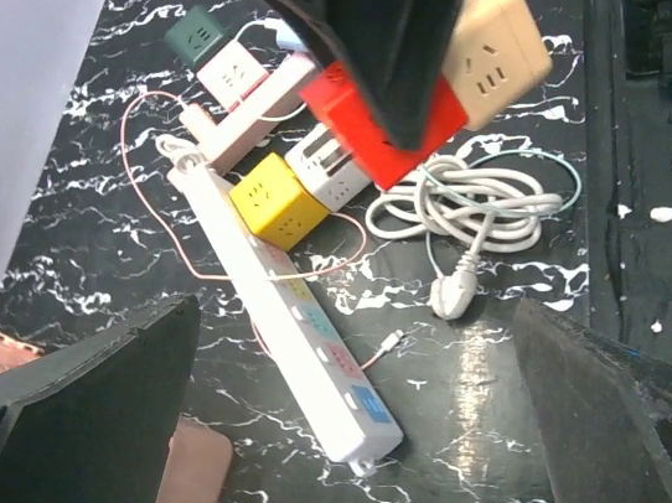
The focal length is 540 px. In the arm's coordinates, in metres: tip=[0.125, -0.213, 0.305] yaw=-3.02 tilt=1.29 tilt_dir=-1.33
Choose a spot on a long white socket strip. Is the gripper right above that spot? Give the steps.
Long white socket strip: pixel (351, 421)
Where the gripper would land: (497, 407)
Offset right in the picture ≈ -0.089 m
Offset up in the picture ≈ -0.013 m
Picture right, in the arm's axes = (cos(yaw), sin(yaw)) = (cos(-3.02), sin(-3.02)) = (-0.993, -0.121)
Picture up, in the arm's axes = (-sin(yaw), cos(yaw)) = (0.121, -0.993)
Move = offset right × picture right + offset up × picture up = -0.089 × (-0.993, -0.121) + (-0.013) × (0.121, -0.993) = (0.087, 0.024) m
New position = tip + move = (0.125, -0.213) + (0.087, 0.024) = (0.212, -0.189) m
Distance to move = √(0.087² + 0.024²) = 0.090 m
Lined up (within 0.02 m)? 0.090 ≥ 0.02, so no
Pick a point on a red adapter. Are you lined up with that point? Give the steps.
Red adapter: pixel (330, 96)
Where the gripper would land: (497, 407)
Offset right in the picture ≈ -0.040 m
Offset up in the picture ≈ 0.131 m
Picture right, in the arm's axes = (cos(yaw), sin(yaw)) = (cos(-3.02), sin(-3.02)) = (-0.993, -0.121)
Picture up, in the arm's axes = (-sin(yaw), cos(yaw)) = (0.121, -0.993)
Move = offset right × picture right + offset up × picture up = -0.040 × (-0.993, -0.121) + 0.131 × (0.121, -0.993) = (0.056, -0.125) m
New position = tip + move = (0.125, -0.213) + (0.056, -0.125) = (0.181, -0.338) m
Distance to move = √(0.056² + (-0.125)²) = 0.137 m
Lined up (within 0.02 m)? 0.137 ≥ 0.02, so no
